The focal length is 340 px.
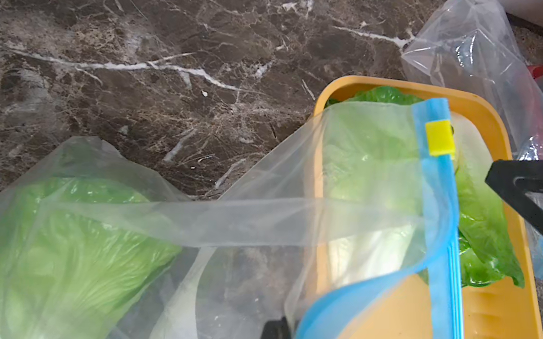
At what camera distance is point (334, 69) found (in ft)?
1.339

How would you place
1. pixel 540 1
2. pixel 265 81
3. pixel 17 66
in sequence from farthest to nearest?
pixel 540 1, pixel 265 81, pixel 17 66

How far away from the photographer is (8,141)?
0.296m

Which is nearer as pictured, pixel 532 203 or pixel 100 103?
pixel 532 203

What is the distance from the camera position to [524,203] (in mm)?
197

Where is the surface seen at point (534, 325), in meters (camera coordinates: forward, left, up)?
(0.352, -0.271, -0.149)

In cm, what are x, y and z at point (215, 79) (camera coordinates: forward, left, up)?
(35.9, 5.8, 9.0)

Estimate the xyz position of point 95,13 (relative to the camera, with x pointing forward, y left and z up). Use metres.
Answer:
(0.332, 0.169, 0.143)

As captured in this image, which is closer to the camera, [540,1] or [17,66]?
[17,66]

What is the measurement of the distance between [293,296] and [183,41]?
1.052 ft

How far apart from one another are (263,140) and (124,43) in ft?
0.534

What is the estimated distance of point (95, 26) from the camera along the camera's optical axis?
1.084 feet

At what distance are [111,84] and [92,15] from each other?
2.65 inches

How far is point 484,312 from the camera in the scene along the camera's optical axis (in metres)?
0.398

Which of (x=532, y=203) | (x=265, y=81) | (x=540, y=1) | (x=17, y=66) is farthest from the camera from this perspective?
(x=540, y=1)

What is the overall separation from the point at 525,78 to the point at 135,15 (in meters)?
0.455

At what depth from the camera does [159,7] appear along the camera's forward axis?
1.156 ft

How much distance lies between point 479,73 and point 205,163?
343 millimetres

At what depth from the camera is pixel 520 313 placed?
1.196 ft

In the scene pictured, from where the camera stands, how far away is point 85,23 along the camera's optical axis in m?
0.328

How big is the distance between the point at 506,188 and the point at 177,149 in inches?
10.66

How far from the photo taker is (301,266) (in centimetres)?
9.7

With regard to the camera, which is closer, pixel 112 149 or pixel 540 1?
pixel 112 149
